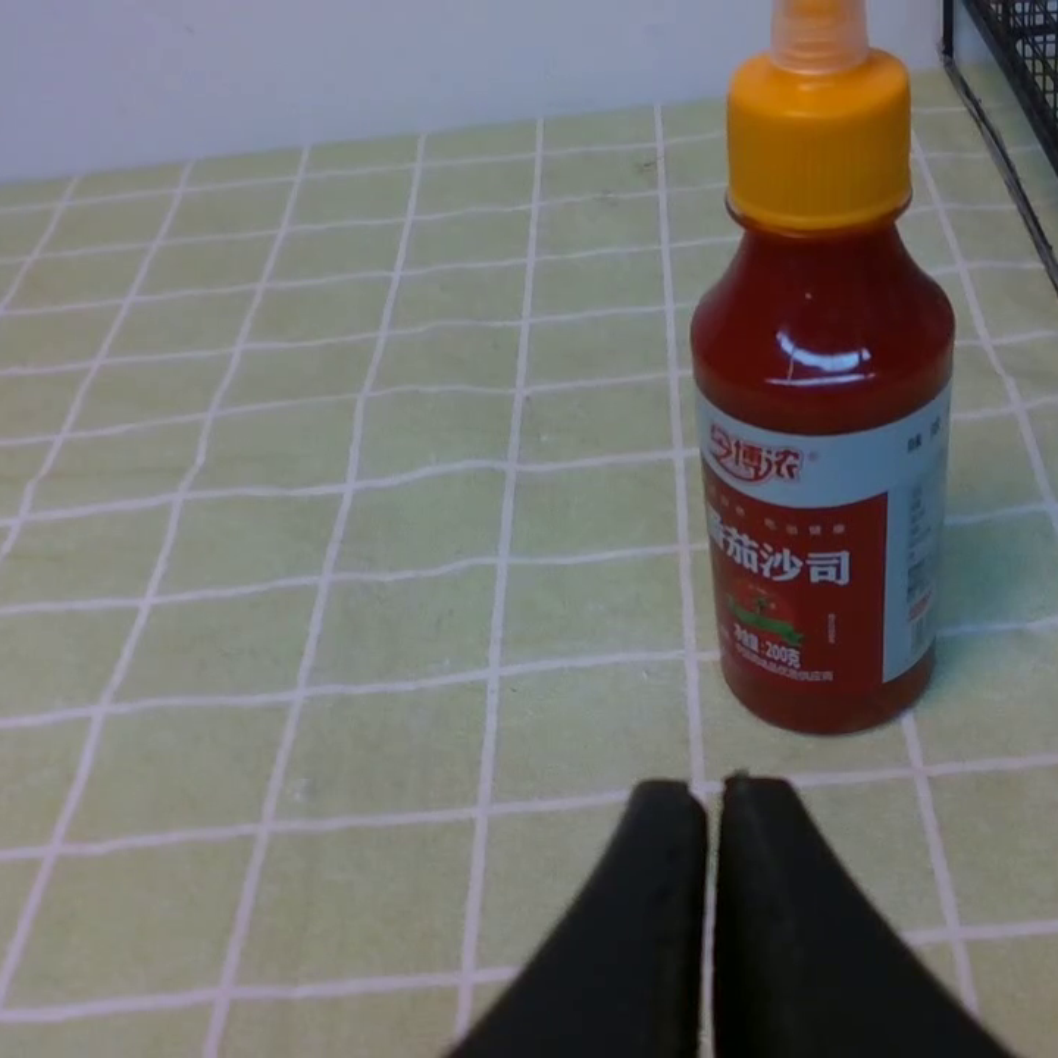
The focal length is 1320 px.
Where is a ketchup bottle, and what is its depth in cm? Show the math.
Pixel: (823, 332)
Edges: (694, 367), (949, 367)
Span in the image = 949 - 694 = 255 px
True span ≈ 4.7 cm
Distance from the camera = focal length × true span / span in the image = 1320 × 4.7 / 255 = 24.3 cm
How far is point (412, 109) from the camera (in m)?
0.547
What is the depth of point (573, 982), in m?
0.082
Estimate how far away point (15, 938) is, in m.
0.277
